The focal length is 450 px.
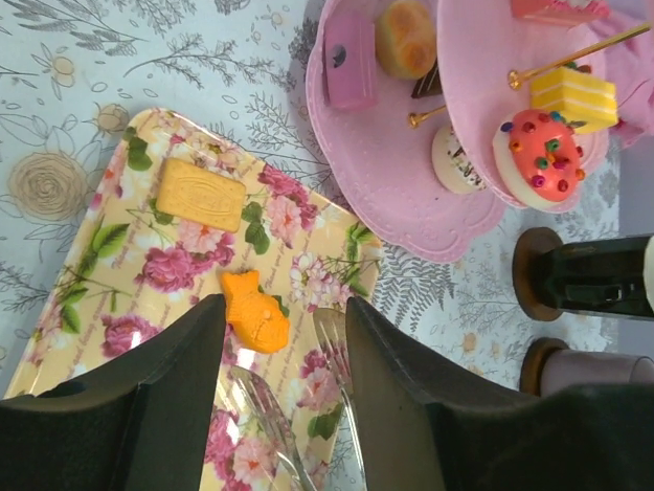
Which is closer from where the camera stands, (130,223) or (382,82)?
(130,223)

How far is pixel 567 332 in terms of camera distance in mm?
573

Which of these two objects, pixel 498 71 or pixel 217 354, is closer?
pixel 217 354

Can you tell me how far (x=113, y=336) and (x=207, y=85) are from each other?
0.576ft

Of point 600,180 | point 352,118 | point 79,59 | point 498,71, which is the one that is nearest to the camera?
point 79,59

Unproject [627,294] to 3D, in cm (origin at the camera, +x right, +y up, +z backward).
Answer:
(27.3, -4.5, -42.9)

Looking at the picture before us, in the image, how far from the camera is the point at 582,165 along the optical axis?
36.2 centimetres

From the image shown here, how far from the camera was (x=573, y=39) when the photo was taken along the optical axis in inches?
15.29

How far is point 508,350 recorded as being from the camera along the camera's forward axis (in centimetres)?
49.5

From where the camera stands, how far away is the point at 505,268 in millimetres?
502

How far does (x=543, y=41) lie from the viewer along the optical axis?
36.6 centimetres

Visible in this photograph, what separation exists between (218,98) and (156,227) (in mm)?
102

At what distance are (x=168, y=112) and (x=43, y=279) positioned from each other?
0.12 metres

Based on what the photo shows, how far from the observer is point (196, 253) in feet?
0.93

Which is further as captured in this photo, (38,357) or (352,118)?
(352,118)

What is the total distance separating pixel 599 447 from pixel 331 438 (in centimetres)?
31.8

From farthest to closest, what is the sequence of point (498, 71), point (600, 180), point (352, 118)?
1. point (600, 180)
2. point (352, 118)
3. point (498, 71)

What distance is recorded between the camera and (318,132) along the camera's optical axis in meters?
0.33

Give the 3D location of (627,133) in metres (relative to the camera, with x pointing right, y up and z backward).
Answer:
(0.399, 0.149, -0.628)

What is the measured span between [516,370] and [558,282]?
0.343 ft

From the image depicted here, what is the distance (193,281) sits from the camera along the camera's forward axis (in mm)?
281

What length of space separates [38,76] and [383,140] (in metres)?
0.26

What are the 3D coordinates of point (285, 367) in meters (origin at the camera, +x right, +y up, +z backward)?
(-0.030, -0.087, -0.318)
